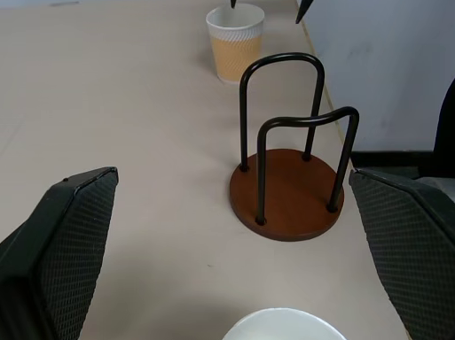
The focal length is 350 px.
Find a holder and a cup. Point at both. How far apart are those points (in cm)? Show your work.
Holder: pixel (295, 212), depth ≈ 29.5 cm
Cup: pixel (240, 32), depth ≈ 39.8 cm
Difference in the image plane ≈ 19.3 cm
Depth difference = 39.8 - 29.5 = 10.3 cm
Straight-line distance = √(difference in the image plane² + depth difference²) = √(19.3² + 10.3²) = 21.9 cm
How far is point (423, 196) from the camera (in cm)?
7.4
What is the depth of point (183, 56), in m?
0.515
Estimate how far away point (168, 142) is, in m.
0.385
